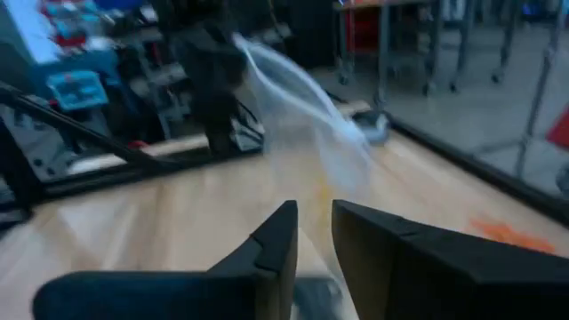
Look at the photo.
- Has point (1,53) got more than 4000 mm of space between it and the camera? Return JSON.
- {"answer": false}
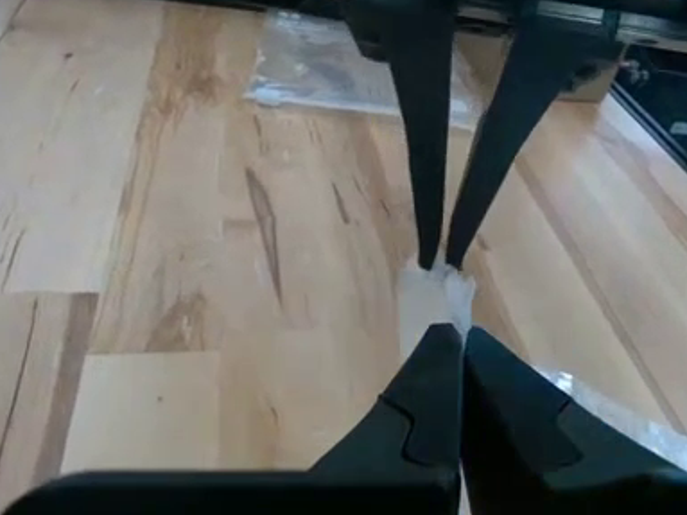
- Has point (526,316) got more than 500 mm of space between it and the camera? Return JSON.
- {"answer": false}
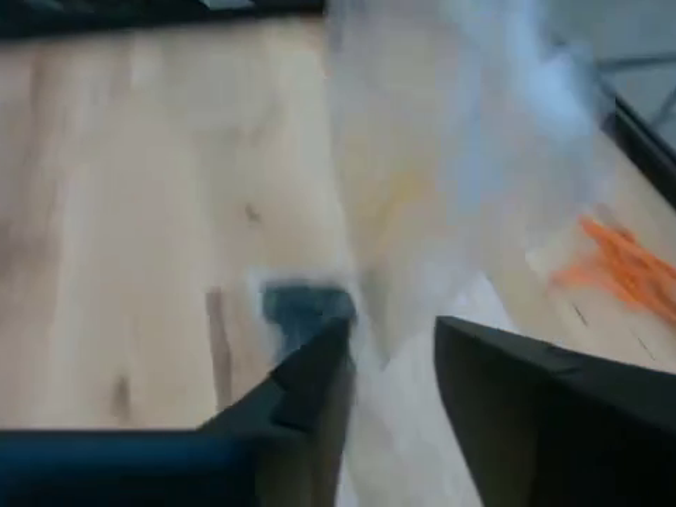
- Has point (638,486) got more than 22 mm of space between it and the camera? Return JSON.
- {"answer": true}
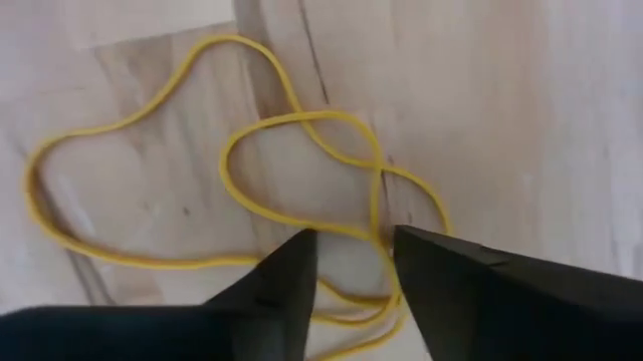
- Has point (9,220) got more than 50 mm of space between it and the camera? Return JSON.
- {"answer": true}
